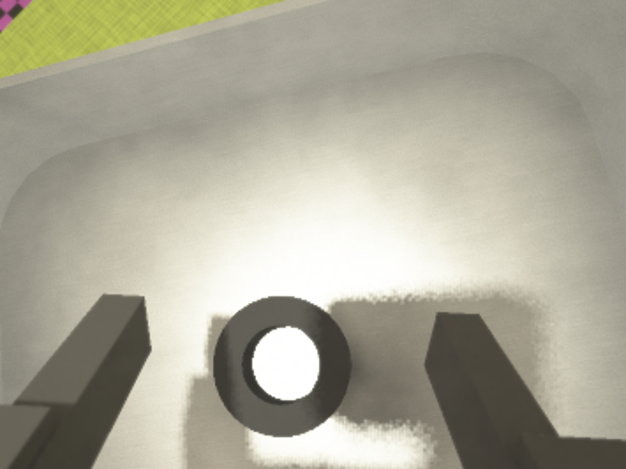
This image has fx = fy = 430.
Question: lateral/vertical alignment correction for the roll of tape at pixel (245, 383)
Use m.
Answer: Left by 0.019 m, down by 0.052 m

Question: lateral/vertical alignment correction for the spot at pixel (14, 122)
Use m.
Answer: Left by 0.130 m, up by 0.038 m

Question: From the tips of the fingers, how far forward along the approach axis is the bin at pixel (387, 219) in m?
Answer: 0.090 m

